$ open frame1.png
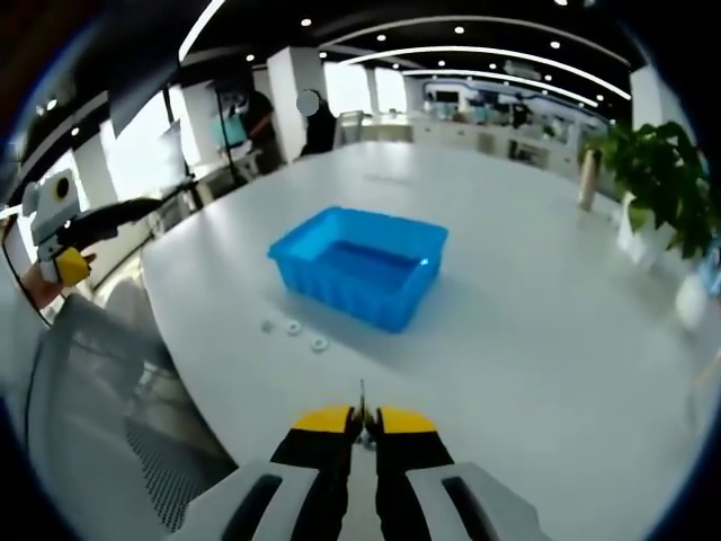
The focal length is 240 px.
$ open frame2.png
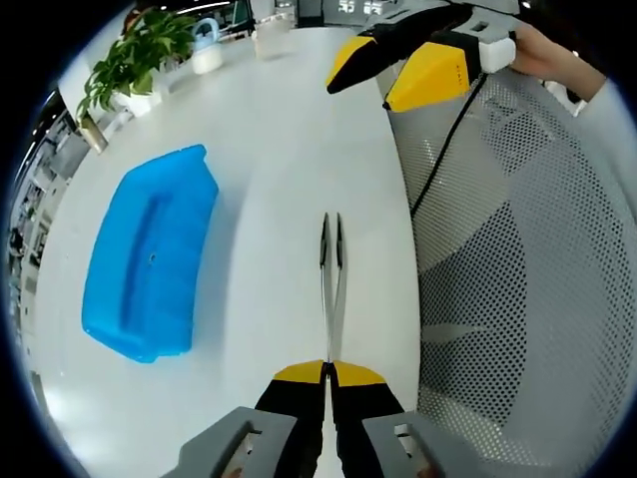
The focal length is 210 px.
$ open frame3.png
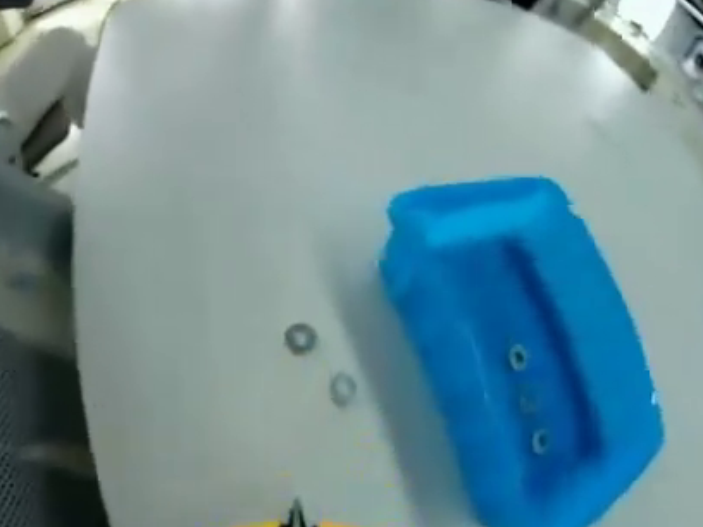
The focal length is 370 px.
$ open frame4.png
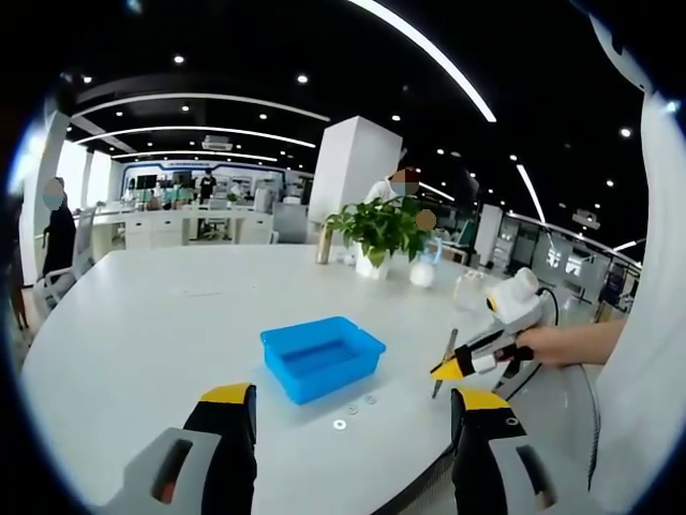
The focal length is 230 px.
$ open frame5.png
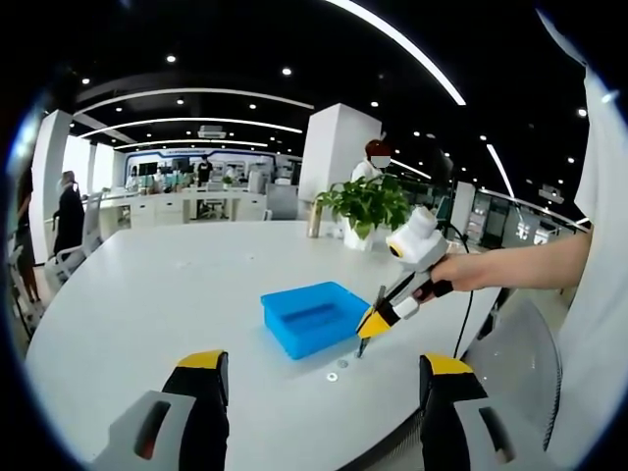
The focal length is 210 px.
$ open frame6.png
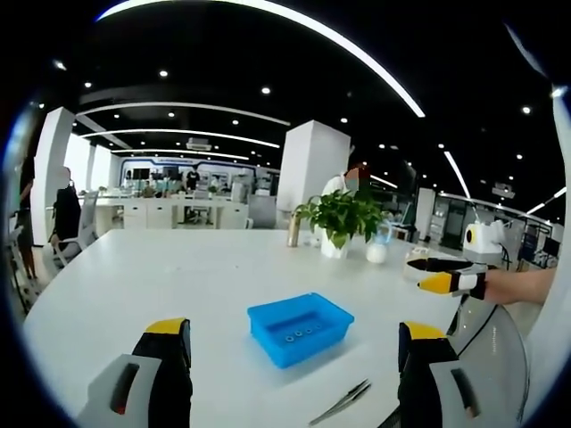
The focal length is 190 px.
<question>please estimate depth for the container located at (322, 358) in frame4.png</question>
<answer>About 37.7 cm.</answer>
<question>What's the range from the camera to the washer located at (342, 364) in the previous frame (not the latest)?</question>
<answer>The depth is 29.1 cm.</answer>
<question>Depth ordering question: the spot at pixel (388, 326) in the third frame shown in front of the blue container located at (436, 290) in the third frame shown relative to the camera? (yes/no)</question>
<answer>No.</answer>
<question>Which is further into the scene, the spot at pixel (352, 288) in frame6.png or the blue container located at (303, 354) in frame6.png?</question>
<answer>The spot at pixel (352, 288) in frame6.png is further.</answer>
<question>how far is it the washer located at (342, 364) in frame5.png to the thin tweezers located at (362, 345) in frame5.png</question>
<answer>Around 4.8 cm.</answer>
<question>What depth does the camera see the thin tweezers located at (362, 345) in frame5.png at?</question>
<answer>Estimated at 31.7 cm.</answer>
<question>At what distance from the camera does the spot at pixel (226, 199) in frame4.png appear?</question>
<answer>Roughly 423.6 cm.</answer>
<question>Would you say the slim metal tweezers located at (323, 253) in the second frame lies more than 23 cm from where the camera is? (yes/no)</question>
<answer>No.</answer>
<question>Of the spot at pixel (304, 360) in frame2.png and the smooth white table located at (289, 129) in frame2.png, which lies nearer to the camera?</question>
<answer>The spot at pixel (304, 360) in frame2.png, I think.</answer>
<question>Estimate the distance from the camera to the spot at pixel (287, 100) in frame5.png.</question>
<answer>It's about 294.4 cm away.</answer>
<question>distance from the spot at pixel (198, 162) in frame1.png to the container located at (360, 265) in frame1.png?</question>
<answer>Looks like 426.1 cm.</answer>
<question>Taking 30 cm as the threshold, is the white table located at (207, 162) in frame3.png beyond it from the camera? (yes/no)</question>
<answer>No.</answer>
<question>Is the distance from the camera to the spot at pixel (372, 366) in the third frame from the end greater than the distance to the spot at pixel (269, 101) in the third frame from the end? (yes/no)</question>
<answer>No.</answer>
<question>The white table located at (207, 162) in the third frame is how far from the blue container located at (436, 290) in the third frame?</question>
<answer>Estimated: 17.1 cm.</answer>
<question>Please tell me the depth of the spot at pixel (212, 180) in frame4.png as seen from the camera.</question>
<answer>It's about 420.7 cm away.</answer>
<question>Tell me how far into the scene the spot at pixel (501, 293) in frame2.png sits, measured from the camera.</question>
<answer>I'd say 10.3 cm.</answer>
